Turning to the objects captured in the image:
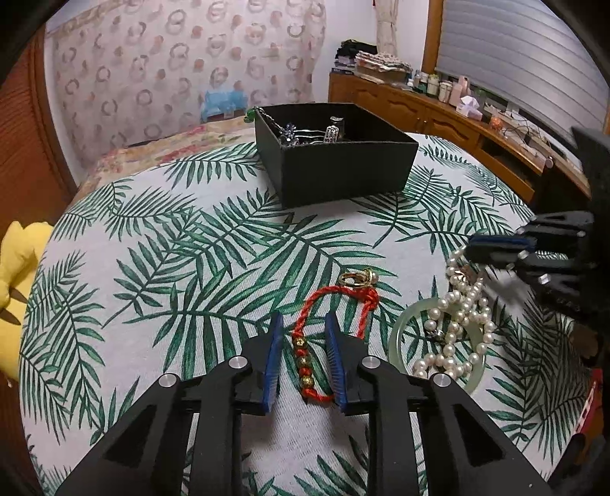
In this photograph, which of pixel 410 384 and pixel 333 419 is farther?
pixel 333 419

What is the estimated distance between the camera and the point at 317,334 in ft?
0.419

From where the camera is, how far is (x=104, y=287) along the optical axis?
0.438 feet

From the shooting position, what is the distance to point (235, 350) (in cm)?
11.9

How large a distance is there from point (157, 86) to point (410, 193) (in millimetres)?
1992

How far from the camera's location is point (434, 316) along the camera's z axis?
0.130 m

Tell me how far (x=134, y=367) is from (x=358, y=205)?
212mm

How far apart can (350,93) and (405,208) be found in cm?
192.5

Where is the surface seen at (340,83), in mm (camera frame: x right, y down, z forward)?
(311, -1539, 1608)

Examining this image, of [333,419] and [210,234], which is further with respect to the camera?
[210,234]

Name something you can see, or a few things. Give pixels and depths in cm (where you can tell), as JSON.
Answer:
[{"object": "yellow plush toy", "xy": [15, 260]}, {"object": "gold ring", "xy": [357, 277]}, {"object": "black open box", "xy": [336, 157], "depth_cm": 16.5}, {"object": "red cord bracelet", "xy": [305, 353]}]

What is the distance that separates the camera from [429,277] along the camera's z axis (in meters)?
0.155

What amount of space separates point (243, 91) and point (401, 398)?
2.116 meters

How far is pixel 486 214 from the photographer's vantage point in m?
0.216

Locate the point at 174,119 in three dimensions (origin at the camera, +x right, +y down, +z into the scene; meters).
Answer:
(-1.049, -1.129, 1.431)

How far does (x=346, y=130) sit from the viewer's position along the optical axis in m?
0.265

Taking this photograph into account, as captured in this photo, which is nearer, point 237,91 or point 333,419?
point 333,419

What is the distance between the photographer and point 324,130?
259 mm
